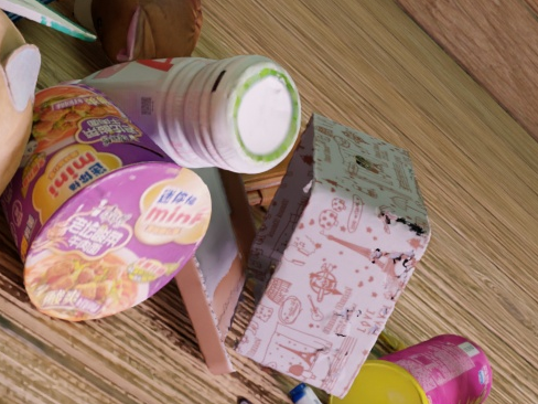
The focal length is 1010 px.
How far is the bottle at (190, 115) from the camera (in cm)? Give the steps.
Opposite edges: (77, 82), (291, 77)
Actual size ≈ 13.6 cm
Size in pixels = √((291 − 77)² + (82 − 77)²) = 214 px
Depth = focal length × actual size ÷ size in pixels = 1010 × 13.6 ÷ 214 = 64.2 cm
